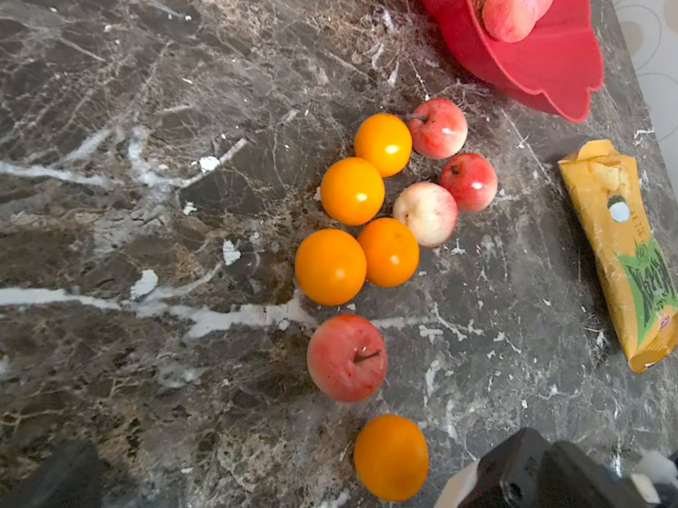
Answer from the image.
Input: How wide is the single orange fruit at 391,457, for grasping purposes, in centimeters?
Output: 3.3
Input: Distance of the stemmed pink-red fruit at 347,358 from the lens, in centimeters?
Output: 18.8
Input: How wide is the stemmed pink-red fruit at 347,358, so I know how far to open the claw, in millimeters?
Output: 34
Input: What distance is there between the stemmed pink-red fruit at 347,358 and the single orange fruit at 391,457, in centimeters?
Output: 4.5
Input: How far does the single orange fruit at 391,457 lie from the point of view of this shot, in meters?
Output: 0.192
